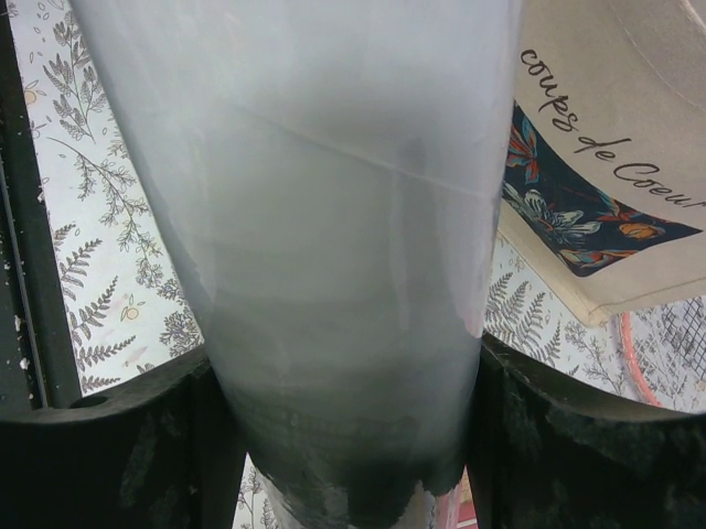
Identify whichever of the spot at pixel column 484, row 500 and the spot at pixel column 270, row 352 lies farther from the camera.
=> the spot at pixel column 484, row 500
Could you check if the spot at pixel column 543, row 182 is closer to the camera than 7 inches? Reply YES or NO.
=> NO
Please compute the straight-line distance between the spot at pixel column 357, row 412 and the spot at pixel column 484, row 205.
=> 1.7 inches
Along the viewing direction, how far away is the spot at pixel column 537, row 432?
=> 2.9 inches
